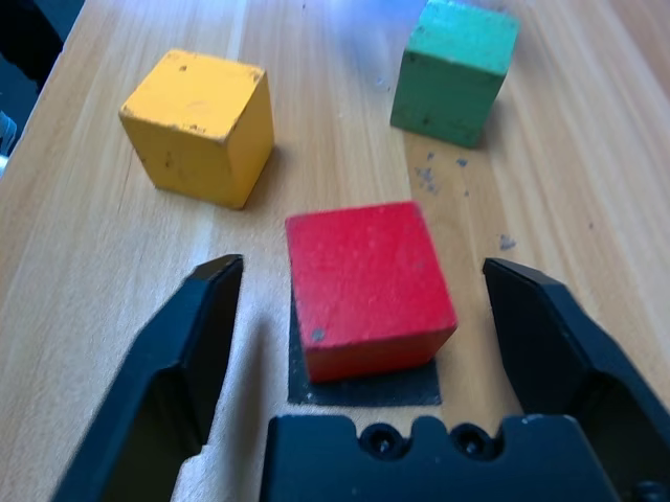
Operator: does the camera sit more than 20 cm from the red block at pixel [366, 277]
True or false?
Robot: false
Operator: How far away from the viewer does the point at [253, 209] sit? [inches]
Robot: 6.8
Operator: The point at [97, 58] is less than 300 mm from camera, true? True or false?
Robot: true
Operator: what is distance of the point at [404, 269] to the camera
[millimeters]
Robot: 118
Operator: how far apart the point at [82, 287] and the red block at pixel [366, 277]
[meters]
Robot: 0.107
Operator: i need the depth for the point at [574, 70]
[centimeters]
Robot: 22.3
